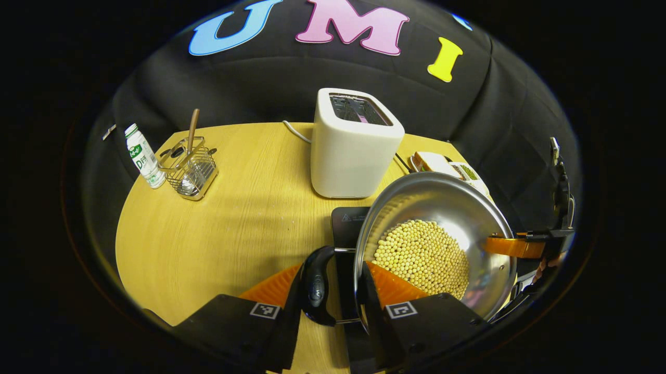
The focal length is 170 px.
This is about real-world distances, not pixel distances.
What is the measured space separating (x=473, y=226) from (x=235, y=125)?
2.265 feet

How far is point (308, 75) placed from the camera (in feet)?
1.416

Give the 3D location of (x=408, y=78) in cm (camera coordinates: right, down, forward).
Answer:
(28.1, -49.7, 47.0)

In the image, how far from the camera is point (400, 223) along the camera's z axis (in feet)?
0.701

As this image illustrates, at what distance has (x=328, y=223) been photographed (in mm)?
283

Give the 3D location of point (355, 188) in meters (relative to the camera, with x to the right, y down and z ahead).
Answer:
(0.033, -0.003, 0.293)

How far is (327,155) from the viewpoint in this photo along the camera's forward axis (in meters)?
0.231

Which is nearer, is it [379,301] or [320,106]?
[379,301]

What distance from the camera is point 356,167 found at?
24.7cm

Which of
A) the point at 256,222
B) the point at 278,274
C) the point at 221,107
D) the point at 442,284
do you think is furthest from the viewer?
the point at 221,107

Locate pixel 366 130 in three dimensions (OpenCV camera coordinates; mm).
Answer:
(36, -84, 194)

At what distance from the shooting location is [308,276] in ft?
0.356

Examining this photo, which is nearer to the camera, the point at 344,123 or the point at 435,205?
the point at 344,123

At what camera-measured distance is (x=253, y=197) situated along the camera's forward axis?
293 millimetres

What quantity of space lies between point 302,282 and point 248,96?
63.5 cm

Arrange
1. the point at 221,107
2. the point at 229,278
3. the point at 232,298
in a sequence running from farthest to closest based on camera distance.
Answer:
the point at 221,107, the point at 229,278, the point at 232,298

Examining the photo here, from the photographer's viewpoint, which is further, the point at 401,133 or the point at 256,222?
the point at 256,222

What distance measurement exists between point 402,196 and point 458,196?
101 mm

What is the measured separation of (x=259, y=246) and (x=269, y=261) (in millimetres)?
32

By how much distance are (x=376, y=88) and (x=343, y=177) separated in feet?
1.637

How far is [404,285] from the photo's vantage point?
0.091 m

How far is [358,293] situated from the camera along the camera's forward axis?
99mm

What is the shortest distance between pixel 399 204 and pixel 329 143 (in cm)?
12.7
